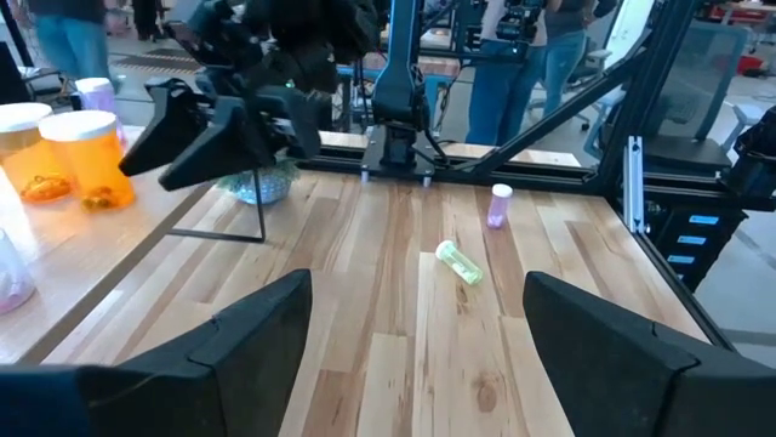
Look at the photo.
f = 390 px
If you pan a magnifier upward starting at the photo's bottom edge, which of the yellow-green bottle at (451, 256) or the orange bottle at (79, 131) does it pass over first? Return JSON.
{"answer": "the yellow-green bottle"}
Picture a shutter sliding up over the image from the bottom. Which gets covered first: the yellow-green bottle at (451, 256) or the orange bottle at (79, 131)? Return JSON.
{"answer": "the yellow-green bottle"}
Hand placement for shoving the orange bottle at (79, 131) away from the gripper: right or left side of it, from the camera's view? Return JSON.
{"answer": "right"}
Which direction word would mislead someone about where the orange bottle at (79, 131) is relative to the yellow-green bottle at (451, 256), left or right? Return JSON.
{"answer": "right"}
A laser rangefinder at the camera fires one pulse that strikes both the yellow-green bottle at (451, 256) and the orange bottle at (79, 131). Does the reflection off the yellow-green bottle at (451, 256) come back later? Return JSON.
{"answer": "yes"}
